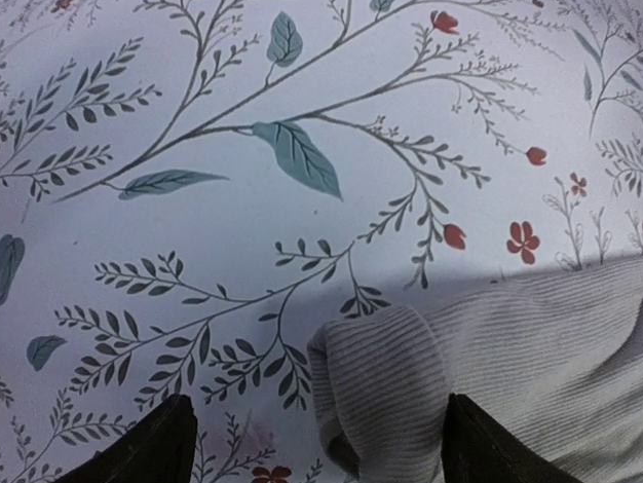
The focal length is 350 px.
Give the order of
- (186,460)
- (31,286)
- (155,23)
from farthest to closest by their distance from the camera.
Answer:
(155,23)
(31,286)
(186,460)

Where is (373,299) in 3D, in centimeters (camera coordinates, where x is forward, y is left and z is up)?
(11.4, -1.7, -1.9)

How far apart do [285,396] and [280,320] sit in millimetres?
26

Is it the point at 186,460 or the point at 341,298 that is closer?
the point at 186,460

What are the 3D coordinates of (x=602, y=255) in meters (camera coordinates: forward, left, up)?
(0.124, -0.127, -0.007)

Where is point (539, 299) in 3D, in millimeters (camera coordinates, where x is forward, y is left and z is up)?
(106, -77, -20)

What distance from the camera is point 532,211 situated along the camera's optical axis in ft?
0.41

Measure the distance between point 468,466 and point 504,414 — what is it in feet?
0.11

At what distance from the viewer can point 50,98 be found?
0.12 metres

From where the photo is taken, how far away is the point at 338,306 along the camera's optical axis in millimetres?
112

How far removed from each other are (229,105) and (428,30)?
3.72 inches

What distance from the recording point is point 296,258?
11.4 cm

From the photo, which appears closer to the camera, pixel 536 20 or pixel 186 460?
pixel 186 460

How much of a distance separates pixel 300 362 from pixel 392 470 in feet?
0.15

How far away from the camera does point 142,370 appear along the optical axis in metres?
0.10

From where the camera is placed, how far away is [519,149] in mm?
127

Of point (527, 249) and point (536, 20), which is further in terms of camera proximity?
point (536, 20)

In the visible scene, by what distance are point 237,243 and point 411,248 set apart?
5.8 centimetres

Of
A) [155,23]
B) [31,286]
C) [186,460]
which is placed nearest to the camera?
[186,460]

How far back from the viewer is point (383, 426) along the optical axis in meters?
0.09

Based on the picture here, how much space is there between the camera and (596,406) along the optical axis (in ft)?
0.32

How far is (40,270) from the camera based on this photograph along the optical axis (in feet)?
0.35

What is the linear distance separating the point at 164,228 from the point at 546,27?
8.50 inches
